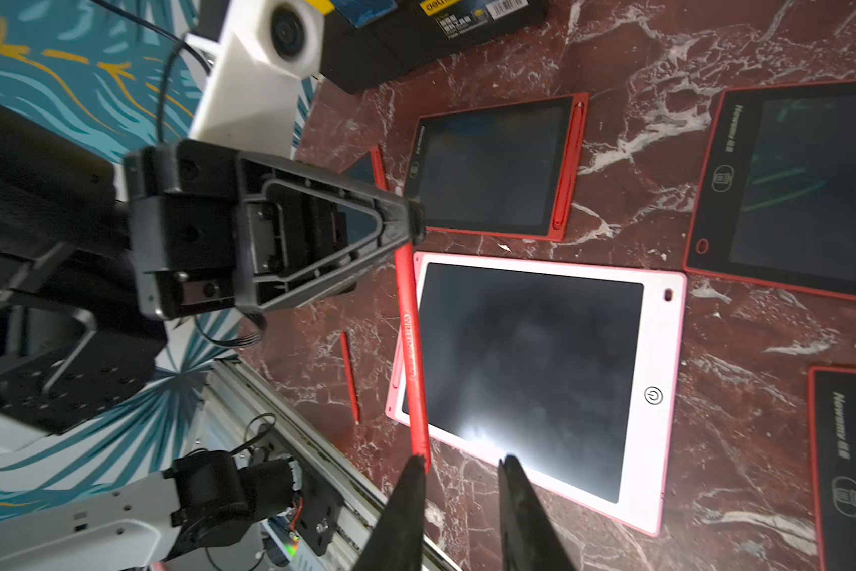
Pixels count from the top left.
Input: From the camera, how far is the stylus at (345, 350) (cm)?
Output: 45.9
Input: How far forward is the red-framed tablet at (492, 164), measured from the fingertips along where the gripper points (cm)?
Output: 33.5
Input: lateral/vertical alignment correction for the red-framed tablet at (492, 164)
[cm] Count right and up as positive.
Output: [3.4, 2.5]
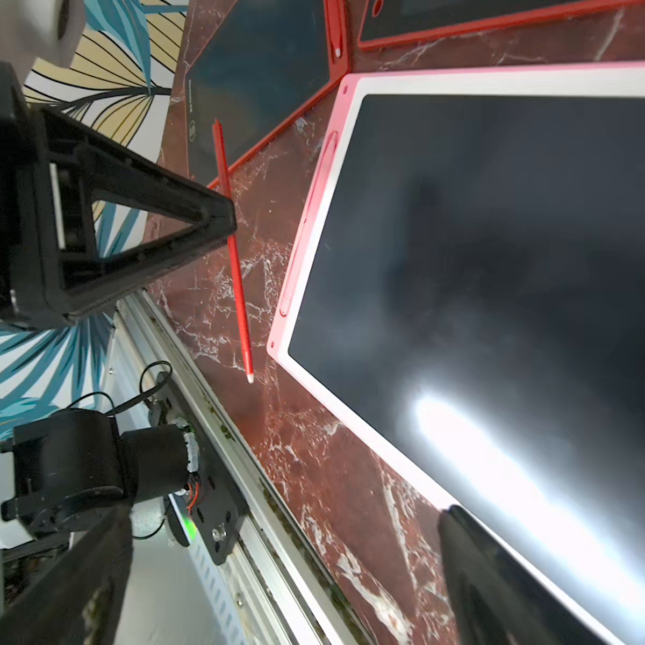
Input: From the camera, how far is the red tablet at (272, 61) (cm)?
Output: 29.2
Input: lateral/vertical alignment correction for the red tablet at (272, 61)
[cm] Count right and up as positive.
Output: [-1.2, 12.9]
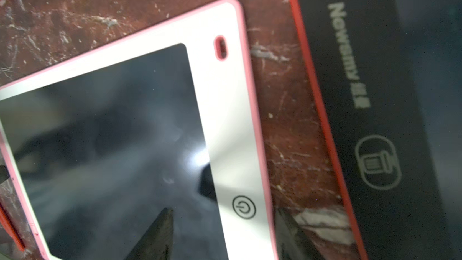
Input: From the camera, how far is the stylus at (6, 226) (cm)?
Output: 25.4
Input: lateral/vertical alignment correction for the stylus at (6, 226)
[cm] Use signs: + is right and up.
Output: [-29.6, -15.7]
